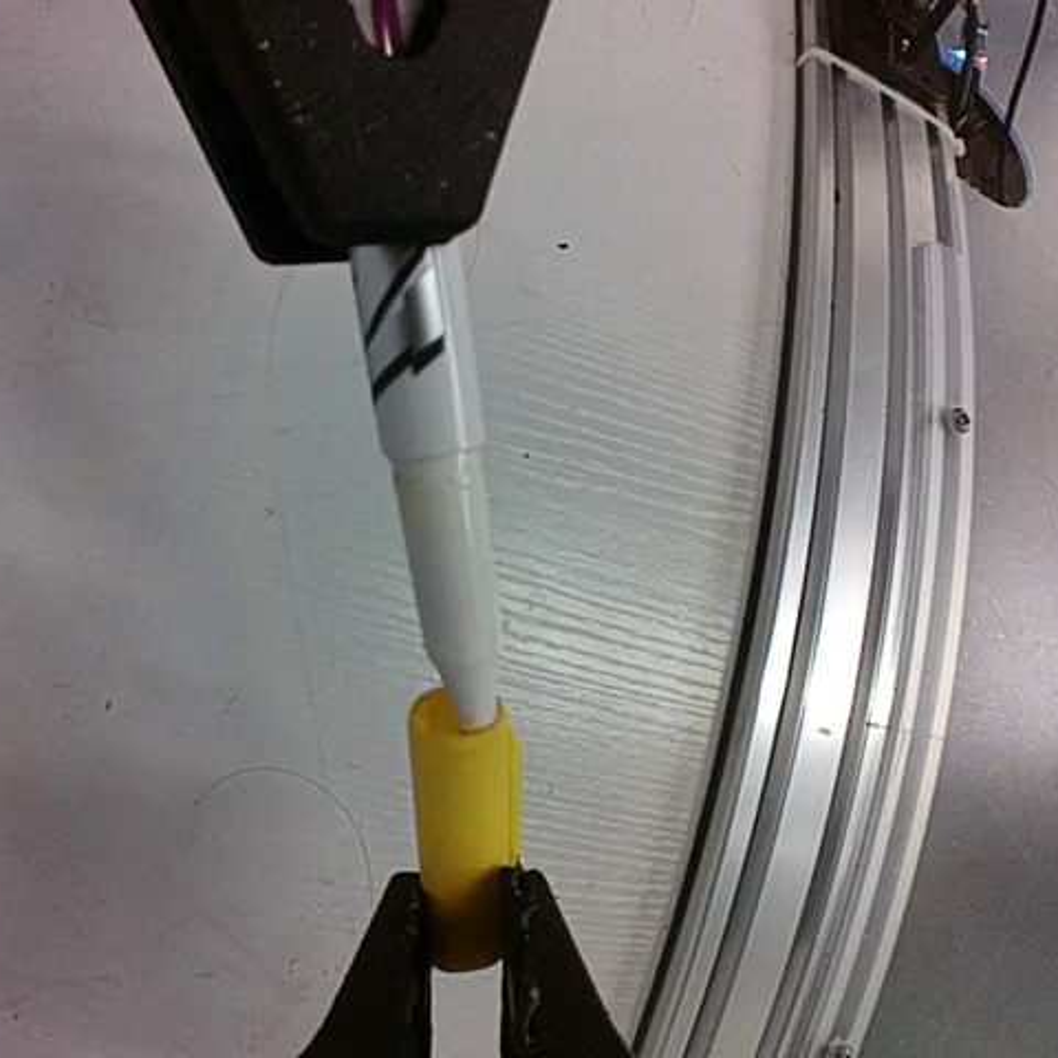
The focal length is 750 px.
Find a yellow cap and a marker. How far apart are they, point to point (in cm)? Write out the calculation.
Yellow cap: pixel (466, 772), depth: about 7.6 cm
Marker: pixel (413, 303), depth: about 6.2 cm
Difference in the image plane: about 4.5 cm
Depth difference = 7.6 - 6.2 = 1.4 cm
Straight-line distance = sqrt(difference in the image plane^2 + depth difference^2) = sqrt(4.5^2 + 1.4^2) = 4.7 cm
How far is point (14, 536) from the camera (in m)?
0.187
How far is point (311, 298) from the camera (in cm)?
21.8
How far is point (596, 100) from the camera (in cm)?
25.7
